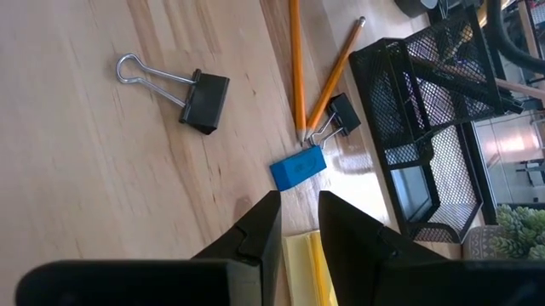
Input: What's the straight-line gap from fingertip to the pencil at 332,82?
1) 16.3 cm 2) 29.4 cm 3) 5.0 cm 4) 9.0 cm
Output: 1
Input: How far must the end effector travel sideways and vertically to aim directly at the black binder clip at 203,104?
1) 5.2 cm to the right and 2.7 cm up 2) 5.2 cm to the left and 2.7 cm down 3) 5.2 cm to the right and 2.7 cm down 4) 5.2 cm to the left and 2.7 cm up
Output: 4
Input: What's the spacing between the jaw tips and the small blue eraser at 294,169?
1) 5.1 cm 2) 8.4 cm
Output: 2
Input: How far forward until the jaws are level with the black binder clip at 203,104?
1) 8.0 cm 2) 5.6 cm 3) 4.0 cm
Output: 2
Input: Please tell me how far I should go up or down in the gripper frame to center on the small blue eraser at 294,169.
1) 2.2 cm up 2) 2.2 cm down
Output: 2
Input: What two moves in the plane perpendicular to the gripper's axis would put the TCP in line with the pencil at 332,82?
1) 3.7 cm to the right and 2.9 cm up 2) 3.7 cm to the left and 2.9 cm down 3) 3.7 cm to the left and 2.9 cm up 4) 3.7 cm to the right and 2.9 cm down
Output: 1
